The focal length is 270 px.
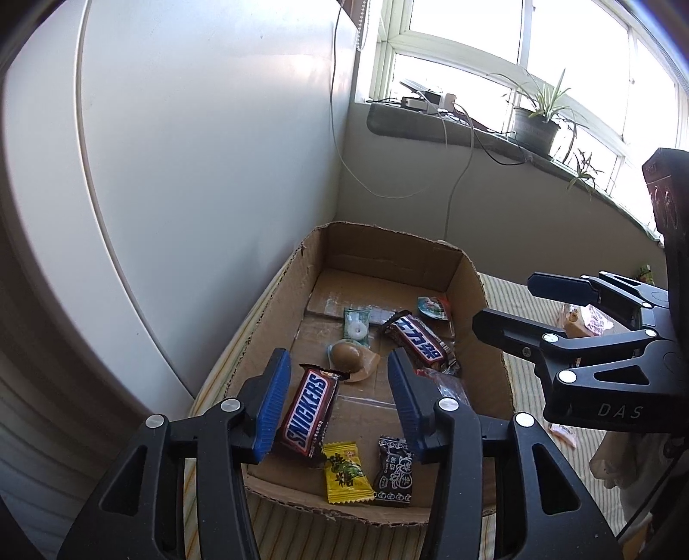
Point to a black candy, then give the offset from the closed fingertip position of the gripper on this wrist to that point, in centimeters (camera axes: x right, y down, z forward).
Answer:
(394, 472), offset (3.6, 8.7, 1.0)

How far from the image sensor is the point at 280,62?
0.193 metres

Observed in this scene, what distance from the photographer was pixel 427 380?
0.092 meters

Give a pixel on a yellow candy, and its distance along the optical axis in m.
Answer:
(344, 472), 0.138 m

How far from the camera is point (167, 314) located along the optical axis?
15.5 centimetres

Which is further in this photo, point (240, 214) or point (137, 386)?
point (240, 214)

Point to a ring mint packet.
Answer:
(356,325)

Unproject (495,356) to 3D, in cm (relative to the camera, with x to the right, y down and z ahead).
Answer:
(11.9, 5.3, 17.2)

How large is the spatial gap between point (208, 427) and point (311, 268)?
220mm

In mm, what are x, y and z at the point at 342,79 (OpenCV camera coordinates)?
(6, -419, 416)

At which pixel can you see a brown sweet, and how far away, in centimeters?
[346, 356], 21.0 centimeters

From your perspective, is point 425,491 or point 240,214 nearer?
point 425,491

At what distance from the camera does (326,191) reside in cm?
54.2

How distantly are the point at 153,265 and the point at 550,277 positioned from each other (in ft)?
0.877

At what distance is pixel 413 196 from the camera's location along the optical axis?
64.0cm

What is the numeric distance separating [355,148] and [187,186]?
55.3 cm

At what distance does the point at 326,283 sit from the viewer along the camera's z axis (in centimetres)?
29.4

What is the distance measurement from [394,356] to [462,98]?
1456 mm

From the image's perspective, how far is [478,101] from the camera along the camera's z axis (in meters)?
0.971

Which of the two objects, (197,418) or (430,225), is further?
(430,225)

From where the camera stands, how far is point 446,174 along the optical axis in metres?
0.583

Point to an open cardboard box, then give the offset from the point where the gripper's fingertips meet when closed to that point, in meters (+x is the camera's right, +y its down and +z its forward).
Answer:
(467, 276), offset (0.135, -0.046, 0.125)
